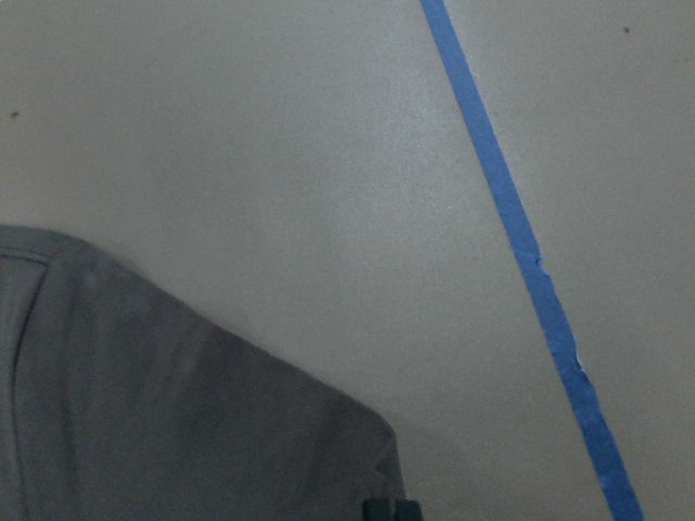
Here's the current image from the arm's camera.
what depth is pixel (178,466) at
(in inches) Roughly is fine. 8 in
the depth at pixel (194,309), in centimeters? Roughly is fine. 22 cm
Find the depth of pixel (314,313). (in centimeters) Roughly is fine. 21 cm
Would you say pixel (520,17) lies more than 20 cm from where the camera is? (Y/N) Y
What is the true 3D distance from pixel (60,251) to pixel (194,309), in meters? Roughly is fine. 0.07 m
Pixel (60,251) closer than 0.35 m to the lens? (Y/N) Y
